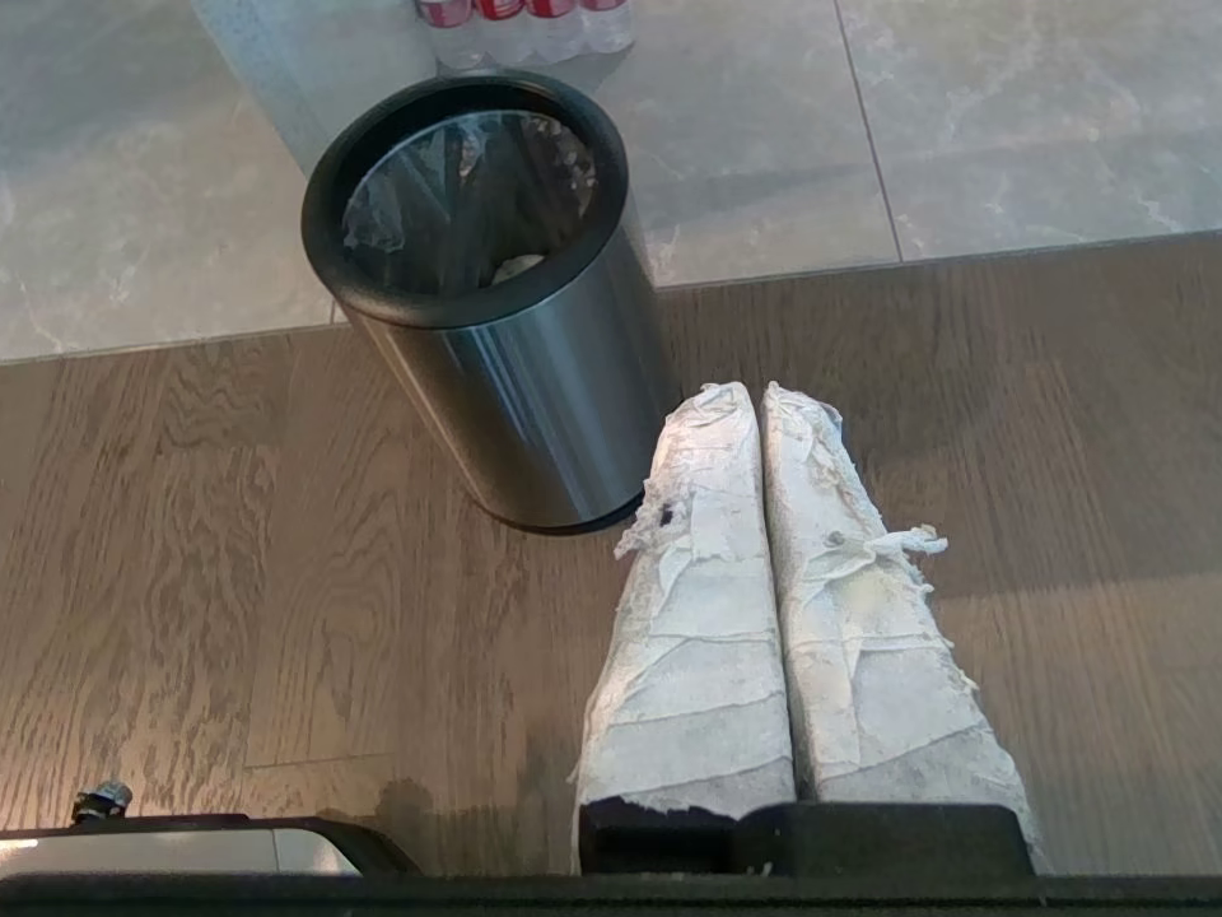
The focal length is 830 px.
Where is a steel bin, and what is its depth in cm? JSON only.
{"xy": [516, 368], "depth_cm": 54.3}
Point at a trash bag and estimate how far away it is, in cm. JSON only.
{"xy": [462, 191], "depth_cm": 63.6}
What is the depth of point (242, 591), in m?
0.78
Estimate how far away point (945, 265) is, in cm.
90.1
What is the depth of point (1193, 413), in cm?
80.5
